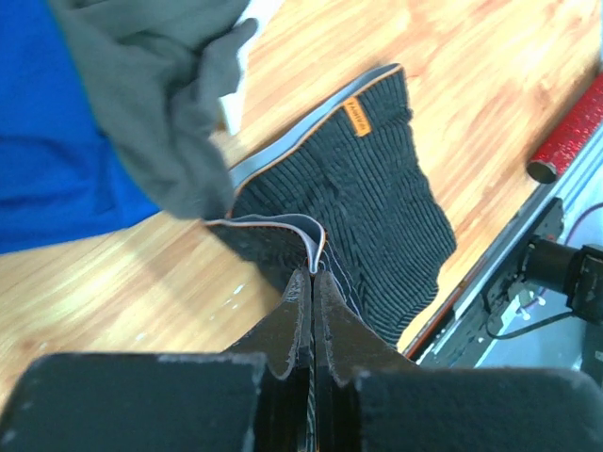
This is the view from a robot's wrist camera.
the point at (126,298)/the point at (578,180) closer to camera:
point at (126,298)
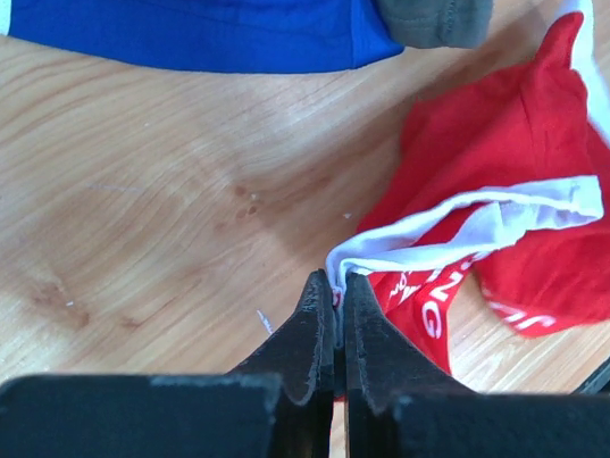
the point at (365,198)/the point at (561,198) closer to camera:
point at (561,198)
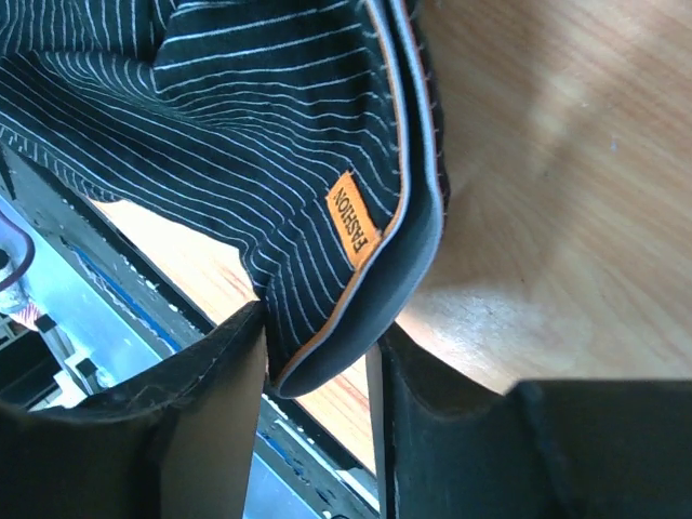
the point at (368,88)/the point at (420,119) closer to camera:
point at (420,119)
